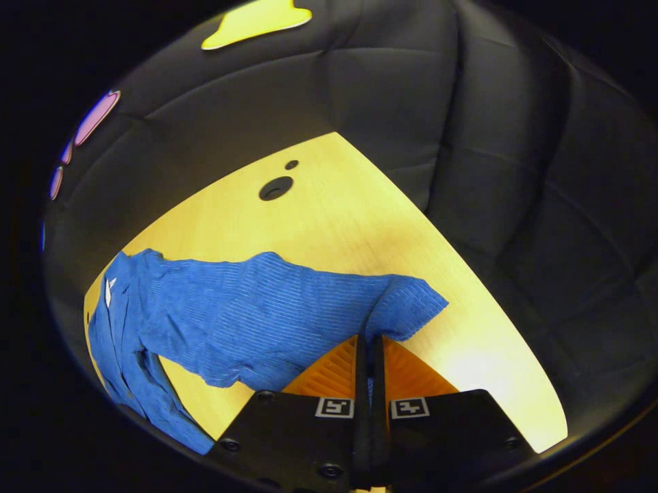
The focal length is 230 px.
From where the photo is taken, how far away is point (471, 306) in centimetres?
13.8

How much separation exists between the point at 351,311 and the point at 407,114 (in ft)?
1.457

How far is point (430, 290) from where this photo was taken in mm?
144

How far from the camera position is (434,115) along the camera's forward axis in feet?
1.165

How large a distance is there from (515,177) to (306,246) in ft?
1.512

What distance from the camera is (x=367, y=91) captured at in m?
0.309

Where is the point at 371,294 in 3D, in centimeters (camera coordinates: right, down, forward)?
(3.3, 4.3, 16.6)

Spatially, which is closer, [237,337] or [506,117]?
[237,337]

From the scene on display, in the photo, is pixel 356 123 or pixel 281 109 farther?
pixel 356 123

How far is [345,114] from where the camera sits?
1.164ft

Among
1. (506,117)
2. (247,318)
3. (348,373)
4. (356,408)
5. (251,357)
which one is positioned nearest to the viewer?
(356,408)

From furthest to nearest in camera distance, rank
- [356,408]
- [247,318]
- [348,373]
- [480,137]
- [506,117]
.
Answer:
[480,137]
[506,117]
[247,318]
[348,373]
[356,408]

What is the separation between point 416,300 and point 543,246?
1.597 ft

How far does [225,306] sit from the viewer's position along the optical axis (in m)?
0.192

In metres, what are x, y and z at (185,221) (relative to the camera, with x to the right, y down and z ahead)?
(-0.276, -0.055, 0.347)

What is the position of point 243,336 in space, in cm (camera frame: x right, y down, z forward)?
(-7.8, 8.7, 16.6)

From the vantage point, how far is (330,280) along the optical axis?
185 mm

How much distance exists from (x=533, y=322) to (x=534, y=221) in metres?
0.407

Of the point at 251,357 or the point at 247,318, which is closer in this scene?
the point at 251,357

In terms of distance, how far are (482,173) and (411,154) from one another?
0.177 m

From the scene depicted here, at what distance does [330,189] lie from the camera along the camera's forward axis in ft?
0.904

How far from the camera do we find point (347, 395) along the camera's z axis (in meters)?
0.071

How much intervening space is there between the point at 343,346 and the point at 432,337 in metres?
0.069
